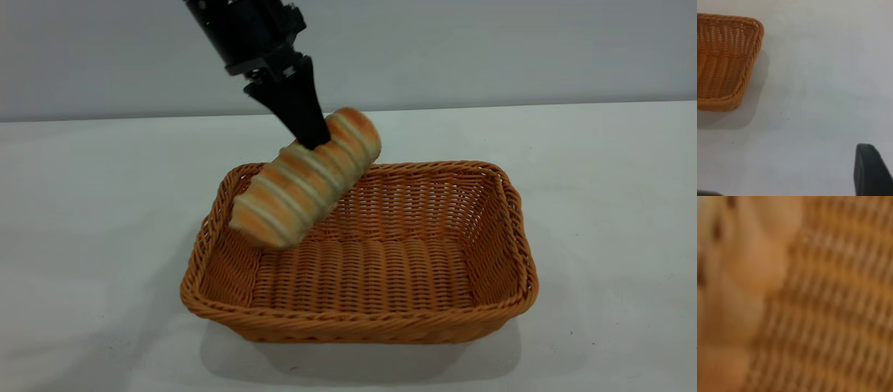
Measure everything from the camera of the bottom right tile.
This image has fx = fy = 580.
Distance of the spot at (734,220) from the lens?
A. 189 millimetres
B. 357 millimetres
A. 189 millimetres
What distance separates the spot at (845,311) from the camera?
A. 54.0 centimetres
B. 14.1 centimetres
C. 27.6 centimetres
C. 27.6 centimetres
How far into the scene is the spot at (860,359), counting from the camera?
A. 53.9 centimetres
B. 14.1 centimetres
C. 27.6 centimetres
C. 27.6 centimetres
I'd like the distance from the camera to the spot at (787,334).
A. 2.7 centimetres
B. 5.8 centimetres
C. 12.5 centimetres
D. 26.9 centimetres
D. 26.9 centimetres
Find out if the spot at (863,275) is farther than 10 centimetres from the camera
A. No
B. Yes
B. Yes
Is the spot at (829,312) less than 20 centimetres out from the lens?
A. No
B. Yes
A. No
